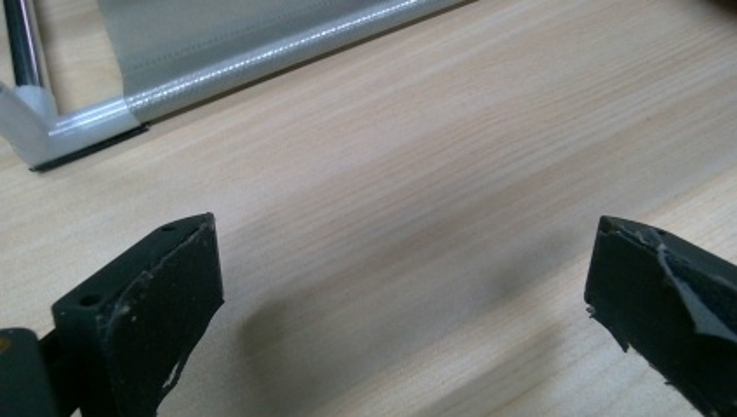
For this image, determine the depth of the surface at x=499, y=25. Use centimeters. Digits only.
15.6
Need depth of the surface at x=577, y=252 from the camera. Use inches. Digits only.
4.5
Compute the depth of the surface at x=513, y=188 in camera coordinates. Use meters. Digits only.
0.123
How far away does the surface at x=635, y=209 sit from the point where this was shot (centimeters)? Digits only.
12.0
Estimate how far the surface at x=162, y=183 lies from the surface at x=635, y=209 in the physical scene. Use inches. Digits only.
6.1
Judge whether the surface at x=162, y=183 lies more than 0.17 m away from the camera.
Nope
